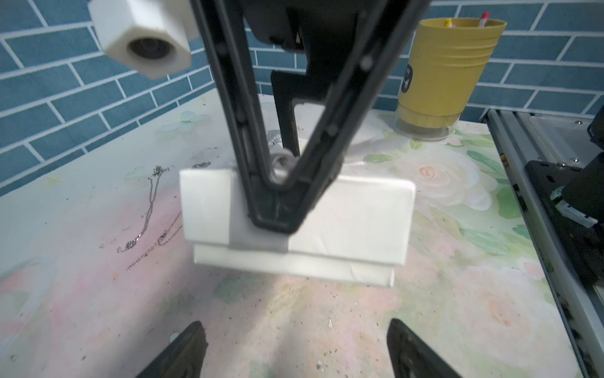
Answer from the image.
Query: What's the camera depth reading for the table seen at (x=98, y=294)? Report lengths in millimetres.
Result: Approximately 211 millimetres.
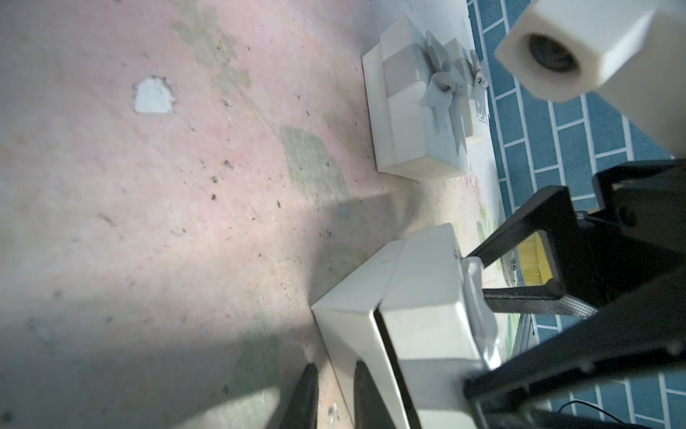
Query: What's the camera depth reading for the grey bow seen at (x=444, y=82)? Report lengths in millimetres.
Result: Approximately 139 millimetres.
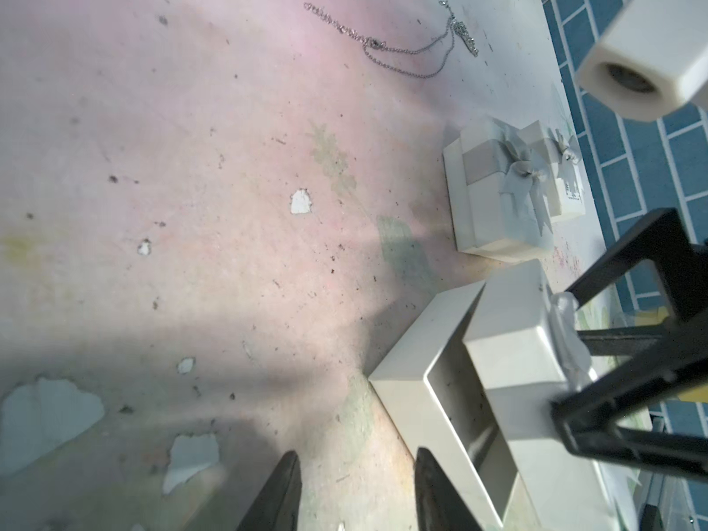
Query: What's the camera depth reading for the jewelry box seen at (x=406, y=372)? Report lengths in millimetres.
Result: Approximately 113 millimetres.
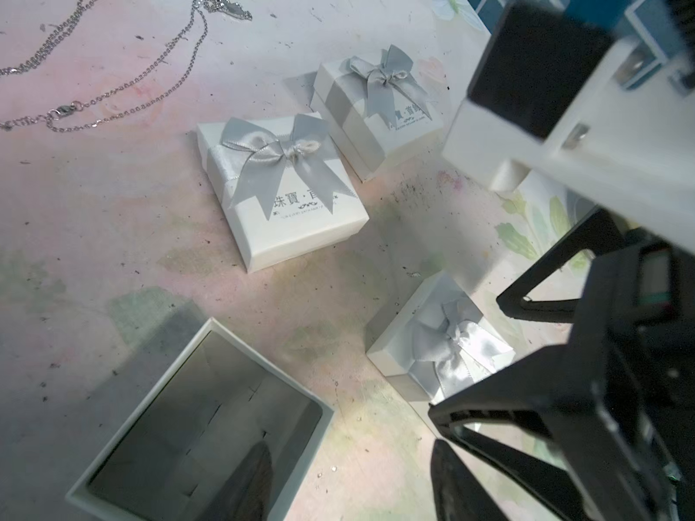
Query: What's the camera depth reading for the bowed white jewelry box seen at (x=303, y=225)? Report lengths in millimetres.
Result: Approximately 154 millimetres.
